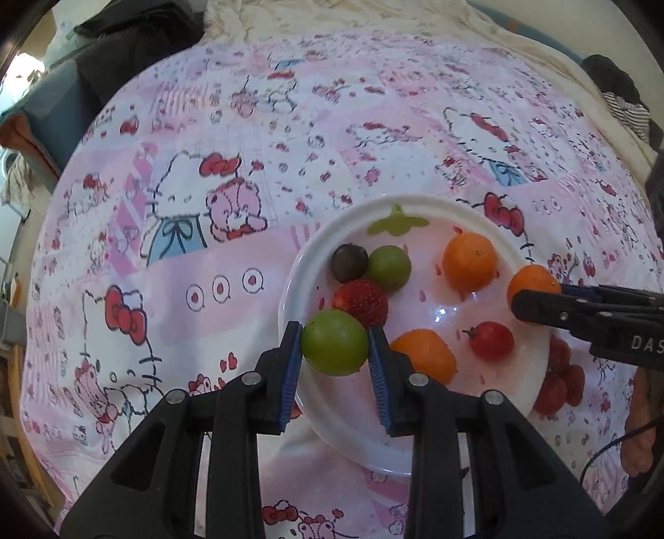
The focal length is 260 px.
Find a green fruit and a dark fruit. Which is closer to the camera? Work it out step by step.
Green fruit: pixel (333, 347), depth ≈ 10.7 cm
Dark fruit: pixel (349, 261), depth ≈ 16.4 cm
Depths: 10.7 < 16.4
Closer to the camera: green fruit
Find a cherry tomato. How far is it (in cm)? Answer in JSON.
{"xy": [491, 339], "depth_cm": 14.5}
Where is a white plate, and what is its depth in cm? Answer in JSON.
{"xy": [320, 423], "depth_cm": 12.0}
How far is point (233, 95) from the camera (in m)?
0.265
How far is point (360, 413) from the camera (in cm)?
13.8
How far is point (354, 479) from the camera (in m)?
0.116
